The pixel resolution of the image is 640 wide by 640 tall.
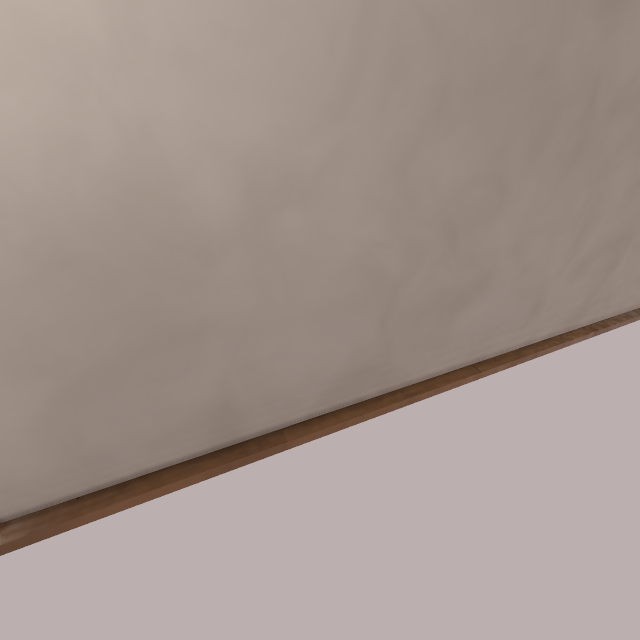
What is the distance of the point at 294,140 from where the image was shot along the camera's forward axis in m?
0.778

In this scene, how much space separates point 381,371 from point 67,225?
3.859 ft

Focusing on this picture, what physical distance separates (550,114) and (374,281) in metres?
0.820

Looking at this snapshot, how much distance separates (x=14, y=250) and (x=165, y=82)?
0.451 m

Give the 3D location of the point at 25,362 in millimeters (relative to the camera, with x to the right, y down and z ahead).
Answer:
(-700, 101, 765)

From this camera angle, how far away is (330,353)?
121.9 cm

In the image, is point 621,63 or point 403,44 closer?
point 403,44

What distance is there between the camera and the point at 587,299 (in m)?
2.003

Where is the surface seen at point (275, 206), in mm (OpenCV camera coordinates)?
(-116, -296, 840)

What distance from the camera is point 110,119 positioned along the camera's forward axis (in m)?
0.614

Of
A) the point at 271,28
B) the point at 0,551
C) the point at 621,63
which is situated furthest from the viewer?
the point at 621,63

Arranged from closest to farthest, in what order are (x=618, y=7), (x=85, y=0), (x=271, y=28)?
(x=85, y=0) → (x=271, y=28) → (x=618, y=7)

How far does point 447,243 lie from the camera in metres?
1.195

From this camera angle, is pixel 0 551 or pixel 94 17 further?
pixel 0 551

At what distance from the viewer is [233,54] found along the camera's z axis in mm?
646

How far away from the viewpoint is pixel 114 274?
754 millimetres

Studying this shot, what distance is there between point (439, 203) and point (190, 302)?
85.2 centimetres

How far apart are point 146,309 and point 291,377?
21.76 inches

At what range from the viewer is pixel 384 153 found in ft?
2.952

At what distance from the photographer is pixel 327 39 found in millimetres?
703

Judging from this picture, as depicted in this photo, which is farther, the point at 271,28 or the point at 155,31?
the point at 271,28

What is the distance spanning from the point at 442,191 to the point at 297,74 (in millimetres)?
584

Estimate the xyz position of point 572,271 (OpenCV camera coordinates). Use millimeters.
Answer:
(1358, -261, 1732)
